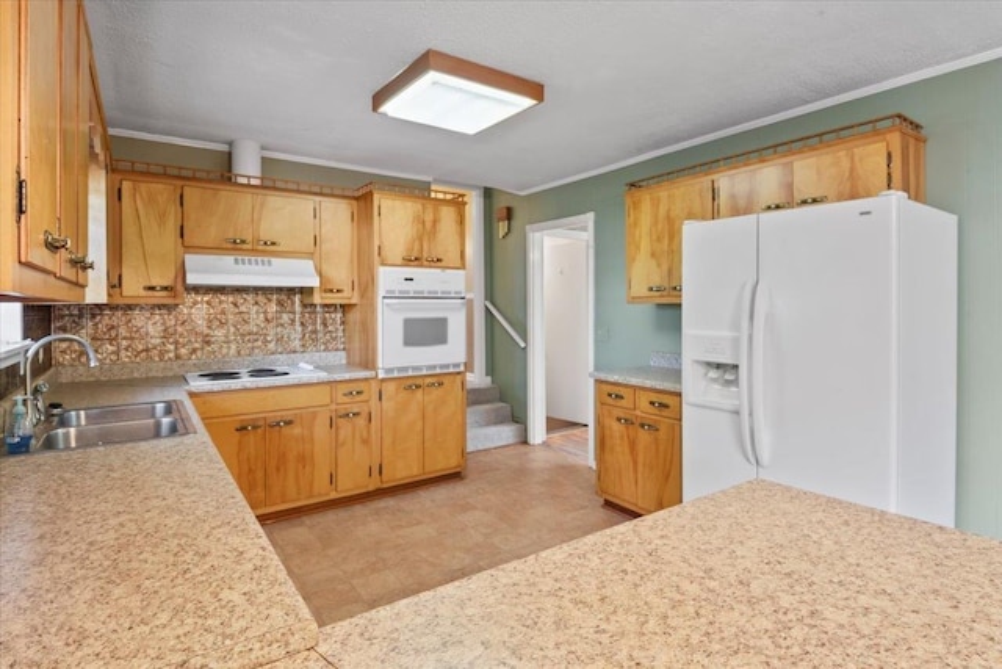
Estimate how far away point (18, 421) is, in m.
1.738
